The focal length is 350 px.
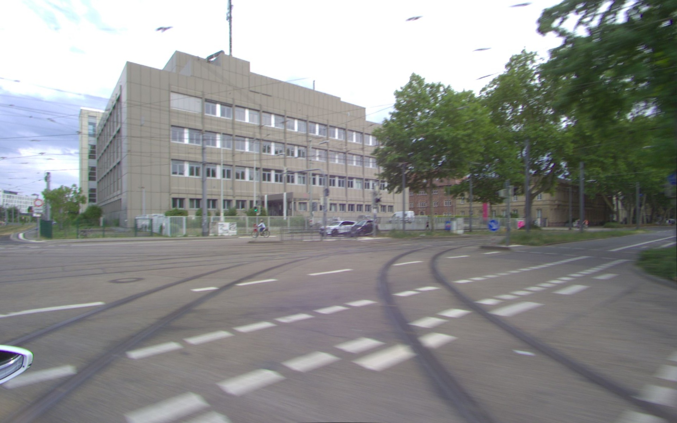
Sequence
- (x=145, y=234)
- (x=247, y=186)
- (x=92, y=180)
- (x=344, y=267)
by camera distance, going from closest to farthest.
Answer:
(x=344, y=267) → (x=145, y=234) → (x=247, y=186) → (x=92, y=180)

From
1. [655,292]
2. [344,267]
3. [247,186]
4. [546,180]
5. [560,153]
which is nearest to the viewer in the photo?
[655,292]

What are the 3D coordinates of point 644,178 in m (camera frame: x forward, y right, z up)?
(71.32, 62.99, 7.75)

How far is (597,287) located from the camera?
821 centimetres

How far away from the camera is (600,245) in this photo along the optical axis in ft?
74.2

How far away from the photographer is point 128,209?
1798 inches

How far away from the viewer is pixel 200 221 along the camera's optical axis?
39.0m

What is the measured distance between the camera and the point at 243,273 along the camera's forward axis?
10.1 m

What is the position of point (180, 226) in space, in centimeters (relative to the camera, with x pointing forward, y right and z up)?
(3374, -1549, -77)

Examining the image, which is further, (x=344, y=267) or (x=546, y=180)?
(x=546, y=180)

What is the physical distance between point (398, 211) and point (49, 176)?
6175 cm

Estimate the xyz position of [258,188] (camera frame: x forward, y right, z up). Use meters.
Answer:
(57.60, -13.30, 4.77)

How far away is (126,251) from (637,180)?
94.6 metres

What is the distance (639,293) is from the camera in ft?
25.2

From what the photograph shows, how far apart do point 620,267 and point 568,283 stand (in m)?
5.26

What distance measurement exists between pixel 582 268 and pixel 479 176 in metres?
32.5

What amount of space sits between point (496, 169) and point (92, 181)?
81.1m

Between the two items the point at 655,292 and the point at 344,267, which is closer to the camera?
the point at 655,292

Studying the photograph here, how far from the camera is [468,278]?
9284 mm

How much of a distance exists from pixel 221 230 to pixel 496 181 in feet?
98.5

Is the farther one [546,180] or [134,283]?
[546,180]

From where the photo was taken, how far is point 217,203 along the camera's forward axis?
53.4 m

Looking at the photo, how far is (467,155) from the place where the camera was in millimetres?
30028
